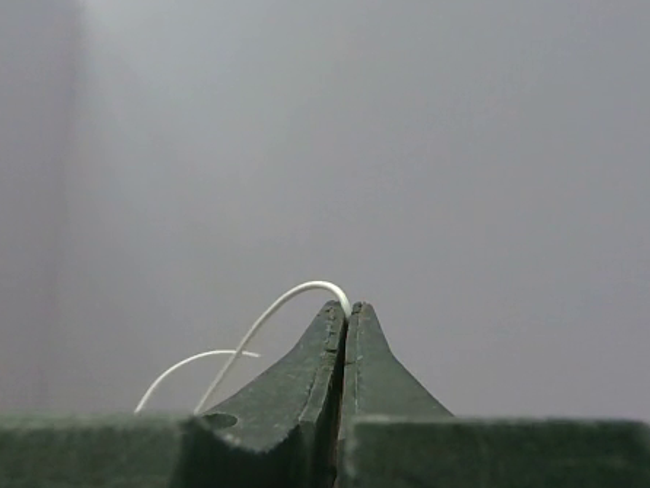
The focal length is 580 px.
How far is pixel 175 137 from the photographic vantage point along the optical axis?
0.85 metres

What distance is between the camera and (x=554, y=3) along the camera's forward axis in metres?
0.55

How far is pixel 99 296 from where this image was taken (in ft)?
3.23

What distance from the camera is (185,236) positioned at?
2.863 ft

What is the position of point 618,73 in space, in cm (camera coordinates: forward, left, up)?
(52.3, -27.9, 16.2)

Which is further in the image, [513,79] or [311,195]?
[311,195]

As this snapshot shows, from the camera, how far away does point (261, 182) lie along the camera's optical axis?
0.78 m

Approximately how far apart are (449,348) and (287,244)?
257 millimetres

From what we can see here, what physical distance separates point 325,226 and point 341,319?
2.002ft

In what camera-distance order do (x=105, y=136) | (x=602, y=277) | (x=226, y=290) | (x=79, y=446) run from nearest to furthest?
(x=79, y=446) < (x=602, y=277) < (x=226, y=290) < (x=105, y=136)

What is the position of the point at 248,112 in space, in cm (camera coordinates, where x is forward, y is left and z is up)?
(77.9, 10.2, 17.6)

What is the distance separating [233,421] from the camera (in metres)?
0.08

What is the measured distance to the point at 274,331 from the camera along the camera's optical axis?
31.77 inches

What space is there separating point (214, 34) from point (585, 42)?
482 millimetres

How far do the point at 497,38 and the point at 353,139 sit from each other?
205 millimetres

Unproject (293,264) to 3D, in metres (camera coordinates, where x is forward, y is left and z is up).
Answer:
(0.775, 0.041, -0.027)

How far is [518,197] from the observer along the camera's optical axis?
0.59 meters

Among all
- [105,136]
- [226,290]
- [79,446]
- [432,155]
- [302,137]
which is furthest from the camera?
[105,136]

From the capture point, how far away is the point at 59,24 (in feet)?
2.90

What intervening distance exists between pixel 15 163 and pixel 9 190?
41 mm

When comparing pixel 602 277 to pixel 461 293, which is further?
pixel 461 293

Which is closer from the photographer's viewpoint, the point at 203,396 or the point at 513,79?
the point at 513,79

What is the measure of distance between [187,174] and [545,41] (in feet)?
1.72
